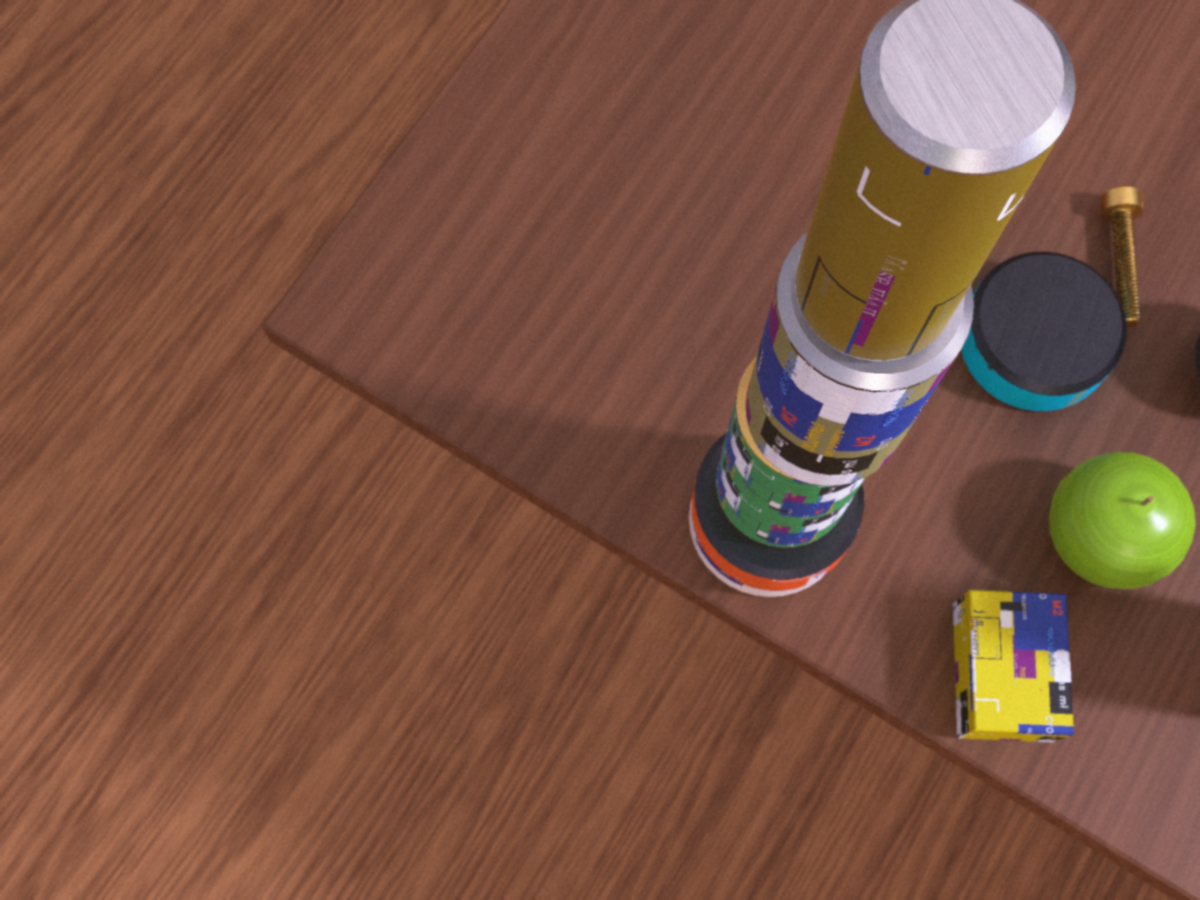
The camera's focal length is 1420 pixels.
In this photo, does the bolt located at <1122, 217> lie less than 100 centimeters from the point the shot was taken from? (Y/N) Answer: Y
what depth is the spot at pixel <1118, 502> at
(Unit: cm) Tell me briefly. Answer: Close to 71 centimeters.
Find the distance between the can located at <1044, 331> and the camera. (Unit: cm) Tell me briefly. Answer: It's 77 centimeters away.
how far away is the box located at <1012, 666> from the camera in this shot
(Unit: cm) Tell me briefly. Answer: Estimated at 71 centimeters.
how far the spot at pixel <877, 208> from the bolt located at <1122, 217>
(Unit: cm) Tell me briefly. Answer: Around 50 centimeters.
